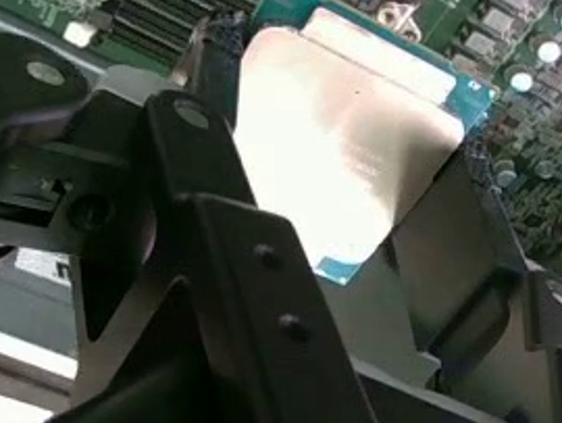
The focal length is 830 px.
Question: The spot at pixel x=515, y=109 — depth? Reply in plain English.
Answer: The z-distance from the camera to the spot at pixel x=515, y=109 is 319 millimeters.

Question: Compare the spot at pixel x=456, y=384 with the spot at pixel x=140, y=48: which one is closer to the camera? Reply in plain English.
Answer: For the spot at pixel x=456, y=384 versus the spot at pixel x=140, y=48, closer to the camera is the spot at pixel x=456, y=384.

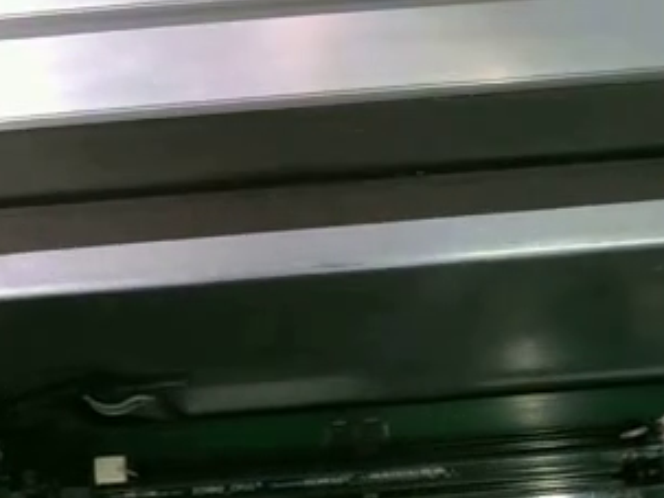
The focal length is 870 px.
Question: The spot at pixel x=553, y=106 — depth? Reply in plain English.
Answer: The z-distance from the camera to the spot at pixel x=553, y=106 is 97 millimeters.

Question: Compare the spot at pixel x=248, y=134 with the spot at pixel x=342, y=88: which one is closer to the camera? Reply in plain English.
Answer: For the spot at pixel x=248, y=134 versus the spot at pixel x=342, y=88, closer to the camera is the spot at pixel x=248, y=134.

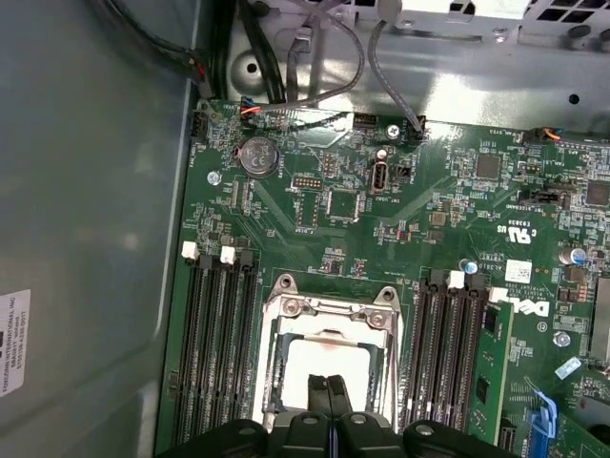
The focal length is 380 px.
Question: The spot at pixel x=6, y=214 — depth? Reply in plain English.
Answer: The z-distance from the camera to the spot at pixel x=6, y=214 is 99 millimeters.

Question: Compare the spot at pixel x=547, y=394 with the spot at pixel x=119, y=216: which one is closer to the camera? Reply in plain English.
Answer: For the spot at pixel x=547, y=394 versus the spot at pixel x=119, y=216, closer to the camera is the spot at pixel x=119, y=216.

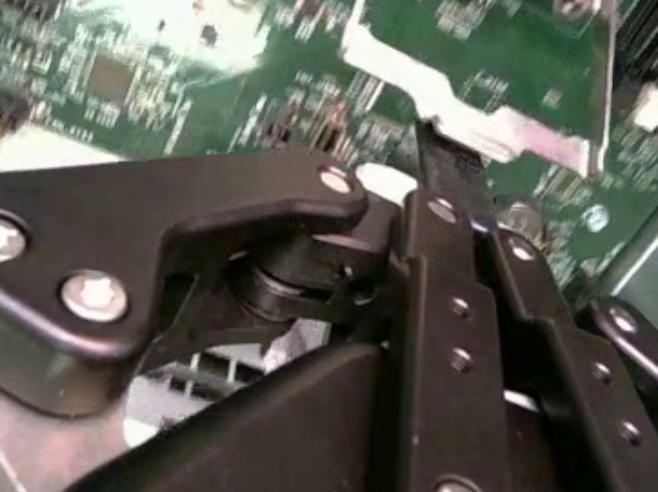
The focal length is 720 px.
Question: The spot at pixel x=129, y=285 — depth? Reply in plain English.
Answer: The z-distance from the camera to the spot at pixel x=129, y=285 is 76 millimeters.

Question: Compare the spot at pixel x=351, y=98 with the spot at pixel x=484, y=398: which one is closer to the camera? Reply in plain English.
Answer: For the spot at pixel x=351, y=98 versus the spot at pixel x=484, y=398, closer to the camera is the spot at pixel x=484, y=398.

